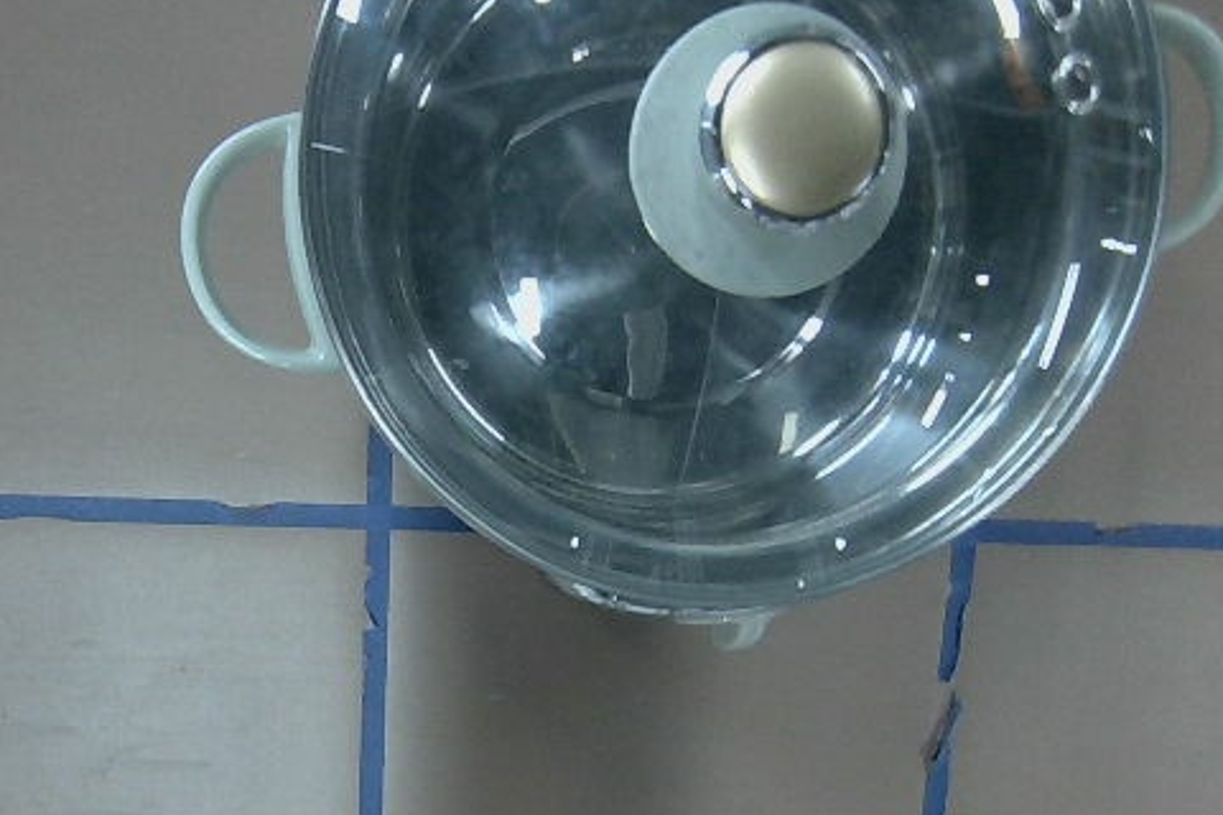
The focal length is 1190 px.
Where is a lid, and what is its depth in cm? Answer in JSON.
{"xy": [602, 355], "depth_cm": 43.4}
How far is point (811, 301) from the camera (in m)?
0.424
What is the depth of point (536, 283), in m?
0.433
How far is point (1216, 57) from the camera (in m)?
0.341
